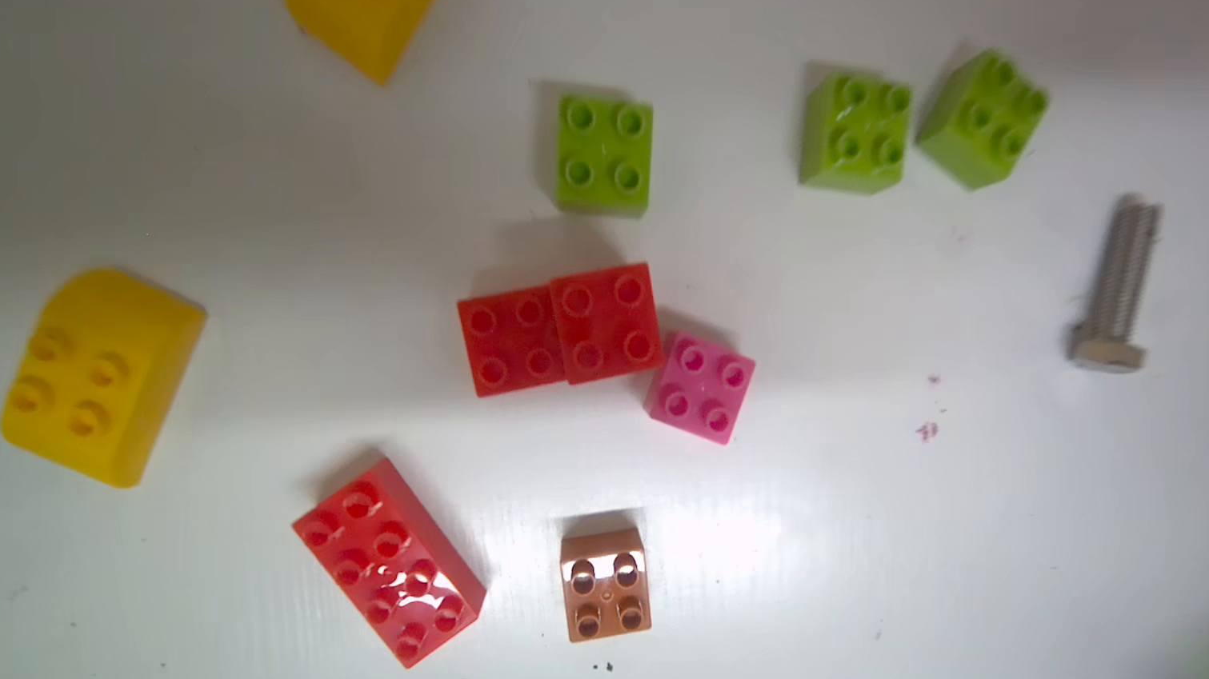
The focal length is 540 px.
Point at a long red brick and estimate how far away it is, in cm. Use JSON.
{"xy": [387, 564], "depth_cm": 18.2}
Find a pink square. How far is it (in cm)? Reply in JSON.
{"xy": [699, 385], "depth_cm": 18.9}
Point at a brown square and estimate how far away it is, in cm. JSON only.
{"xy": [603, 588], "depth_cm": 19.9}
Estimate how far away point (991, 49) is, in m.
0.201
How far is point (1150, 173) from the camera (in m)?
0.217
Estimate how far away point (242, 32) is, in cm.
16.8
